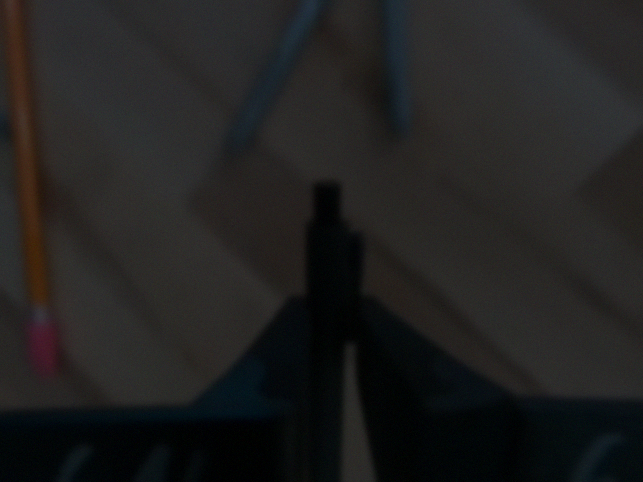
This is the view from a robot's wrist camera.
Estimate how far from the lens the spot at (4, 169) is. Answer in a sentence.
The spot at (4, 169) sits 17.7 cm from the camera.
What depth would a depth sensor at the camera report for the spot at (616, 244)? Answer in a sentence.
The range from the camera to the spot at (616, 244) is 15.5 cm.
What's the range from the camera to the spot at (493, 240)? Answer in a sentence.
From the lens, the spot at (493, 240) is about 15.9 cm away.
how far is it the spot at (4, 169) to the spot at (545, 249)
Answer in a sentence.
Measured in 3D, the distance from the spot at (4, 169) to the spot at (545, 249) is 21.8 cm.
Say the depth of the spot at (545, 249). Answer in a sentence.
As far as I can tell, the spot at (545, 249) is 15.7 cm from the camera.
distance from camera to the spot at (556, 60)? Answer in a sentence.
The depth of the spot at (556, 60) is 15.0 cm.
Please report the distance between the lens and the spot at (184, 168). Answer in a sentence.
Measured from the camera, the spot at (184, 168) is 16.8 cm away.
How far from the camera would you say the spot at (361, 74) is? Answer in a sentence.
From where the picture was taken, the spot at (361, 74) is about 15.7 cm away.
